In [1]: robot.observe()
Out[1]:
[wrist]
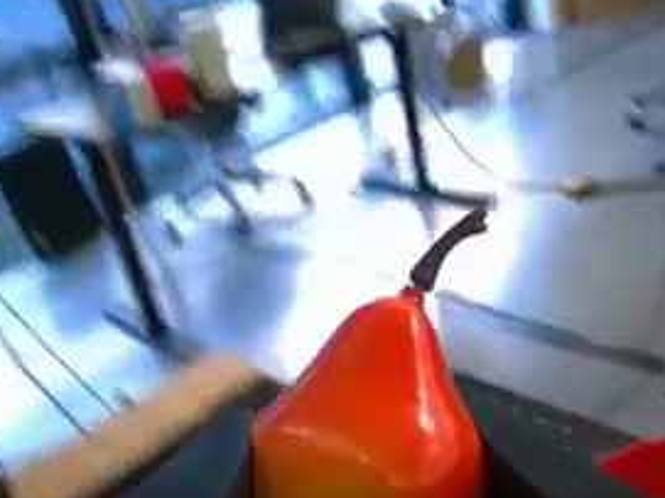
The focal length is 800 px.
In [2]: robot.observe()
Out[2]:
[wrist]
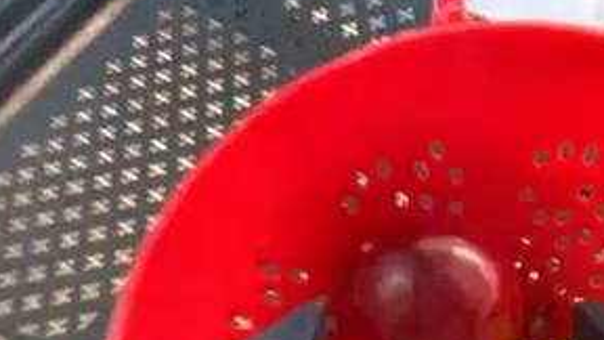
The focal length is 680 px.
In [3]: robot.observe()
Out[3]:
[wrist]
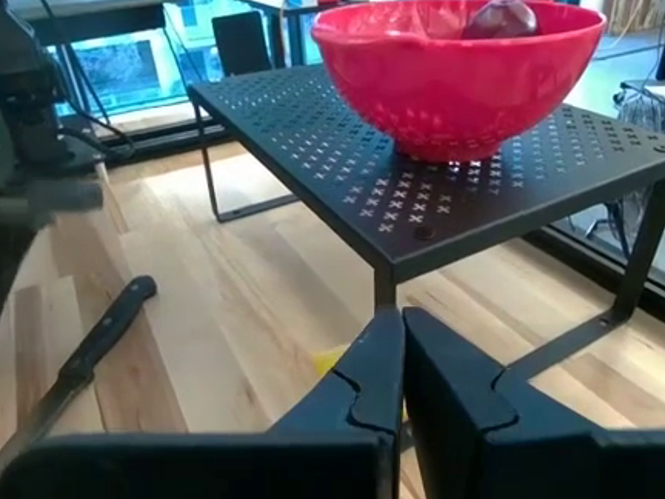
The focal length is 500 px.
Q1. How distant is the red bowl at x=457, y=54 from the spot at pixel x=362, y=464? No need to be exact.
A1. approx 0.2 meters

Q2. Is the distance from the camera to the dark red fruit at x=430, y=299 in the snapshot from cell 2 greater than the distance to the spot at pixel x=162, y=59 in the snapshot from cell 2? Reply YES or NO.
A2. NO

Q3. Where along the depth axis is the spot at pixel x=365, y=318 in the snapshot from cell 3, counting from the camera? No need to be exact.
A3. 0.4 meters, roughly.

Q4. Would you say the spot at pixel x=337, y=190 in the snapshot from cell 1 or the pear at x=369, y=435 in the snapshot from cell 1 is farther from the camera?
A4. the spot at pixel x=337, y=190 in the snapshot from cell 1

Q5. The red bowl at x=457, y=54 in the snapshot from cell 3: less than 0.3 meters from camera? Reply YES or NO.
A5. YES

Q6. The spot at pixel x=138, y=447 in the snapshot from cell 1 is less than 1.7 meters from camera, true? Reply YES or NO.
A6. YES

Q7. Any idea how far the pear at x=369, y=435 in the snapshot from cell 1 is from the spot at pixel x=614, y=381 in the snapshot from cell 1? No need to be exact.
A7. approx 2.0 meters

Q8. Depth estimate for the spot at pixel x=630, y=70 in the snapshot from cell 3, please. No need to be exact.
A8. Around 3.6 meters.

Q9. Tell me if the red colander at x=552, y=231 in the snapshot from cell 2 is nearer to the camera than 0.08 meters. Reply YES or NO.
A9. NO

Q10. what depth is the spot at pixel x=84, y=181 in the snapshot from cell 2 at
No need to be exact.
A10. The camera is 0.3 meters from the spot at pixel x=84, y=181 in the snapshot from cell 2.

